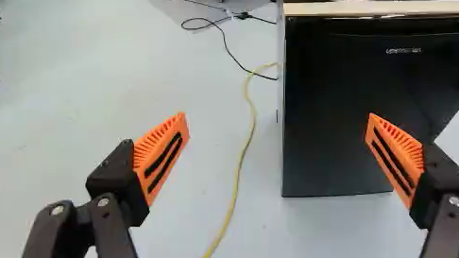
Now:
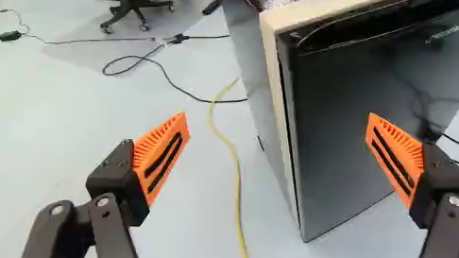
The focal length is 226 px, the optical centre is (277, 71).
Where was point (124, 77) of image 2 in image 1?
[194, 34]
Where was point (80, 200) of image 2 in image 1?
[141, 107]
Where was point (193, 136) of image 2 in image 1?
[229, 93]
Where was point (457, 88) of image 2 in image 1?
[433, 108]
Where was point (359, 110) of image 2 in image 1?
[334, 87]
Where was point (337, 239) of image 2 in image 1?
[308, 207]
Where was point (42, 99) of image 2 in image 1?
[135, 31]
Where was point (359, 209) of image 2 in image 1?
[334, 192]
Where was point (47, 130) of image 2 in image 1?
[133, 54]
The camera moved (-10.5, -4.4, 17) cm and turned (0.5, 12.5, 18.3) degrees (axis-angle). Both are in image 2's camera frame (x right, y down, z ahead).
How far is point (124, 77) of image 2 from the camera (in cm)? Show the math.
In image 1: (194, 34)
Lens distortion: small
Without the rotation = (194, 34) rotated by (-0.5, -12.5, -18.3) degrees = (125, 71)
Parallax in y = 71 - 77 = -6 px, too small to triangulate
Estimated depth ≈ 149.9 cm
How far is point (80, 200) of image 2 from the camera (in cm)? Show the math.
In image 1: (141, 107)
Lens distortion: too large to triangulate
Estimated depth ≈ 90.8 cm
